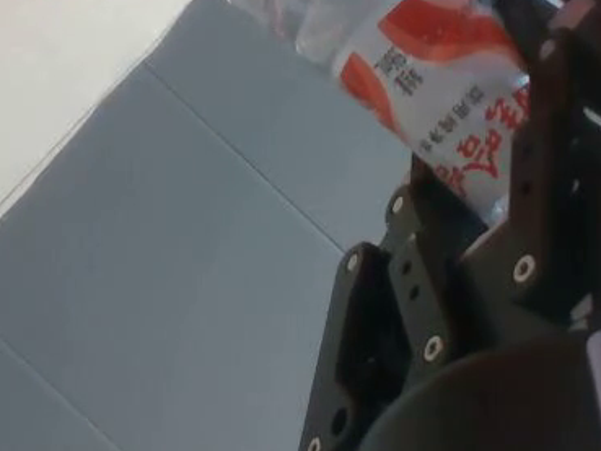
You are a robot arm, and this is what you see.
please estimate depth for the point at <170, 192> 1.36 meters
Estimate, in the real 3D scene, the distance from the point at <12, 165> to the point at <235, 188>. 0.68 meters
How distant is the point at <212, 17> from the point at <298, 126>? 0.19 meters
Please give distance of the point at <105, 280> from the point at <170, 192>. 0.15 meters
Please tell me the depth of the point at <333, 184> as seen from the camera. 1.33 meters
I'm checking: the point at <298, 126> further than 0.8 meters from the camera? yes
